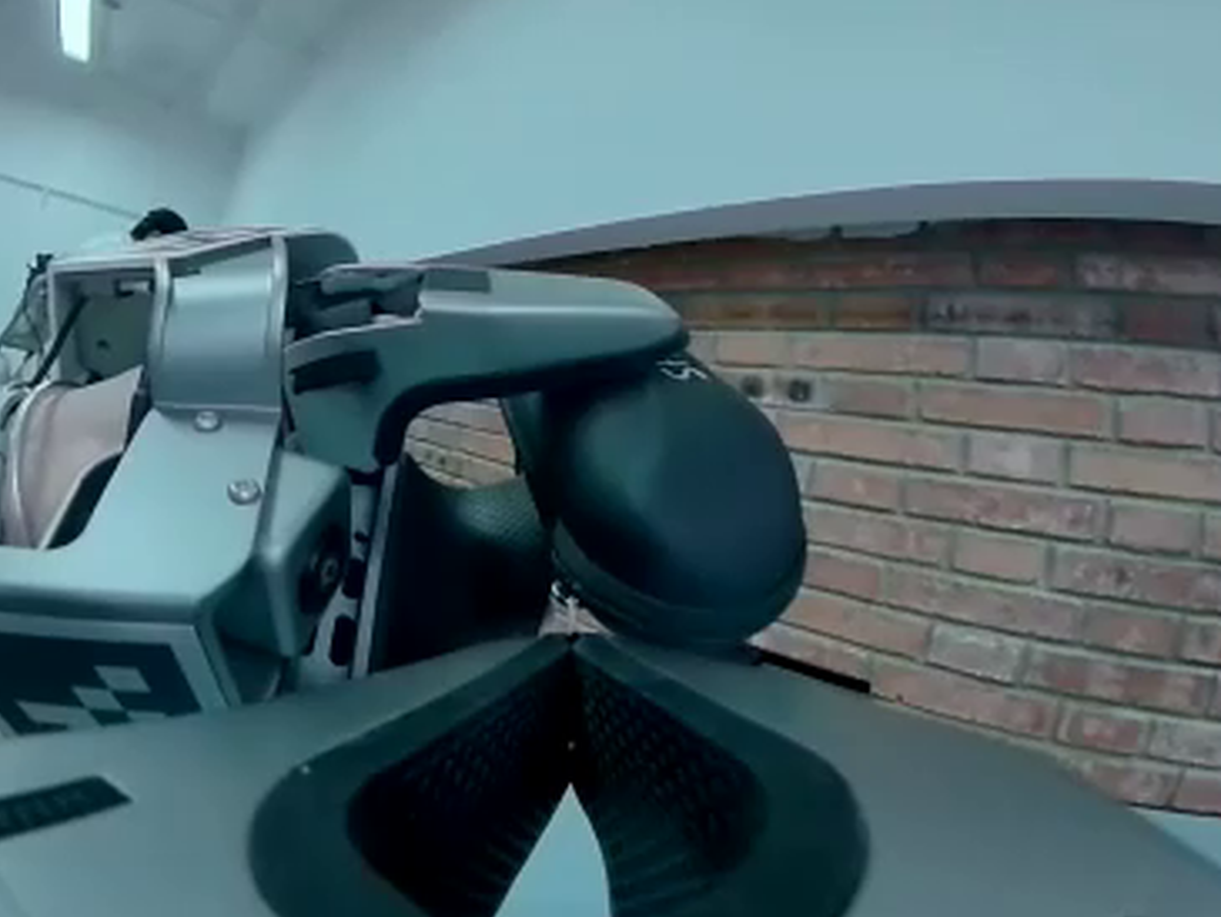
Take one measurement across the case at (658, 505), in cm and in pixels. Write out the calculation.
Real size ~ 6.2 cm
Opposite edges: (549, 515), (799, 494)
Apparent size = sqrt((799 - 549)**2 + (515 - 494)**2) = 251 px
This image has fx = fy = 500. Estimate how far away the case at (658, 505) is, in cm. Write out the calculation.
Distance = focal length * real size / apparent size = 500 * 6.2 / 251 = 12.4 cm
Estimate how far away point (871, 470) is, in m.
0.60
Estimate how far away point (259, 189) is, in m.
2.66
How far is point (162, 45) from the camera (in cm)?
247.7
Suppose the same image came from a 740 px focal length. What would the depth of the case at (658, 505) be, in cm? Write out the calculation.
Distance = focal length * real size / apparent size = 740 * 6.2 / 251 = 18.3 cm
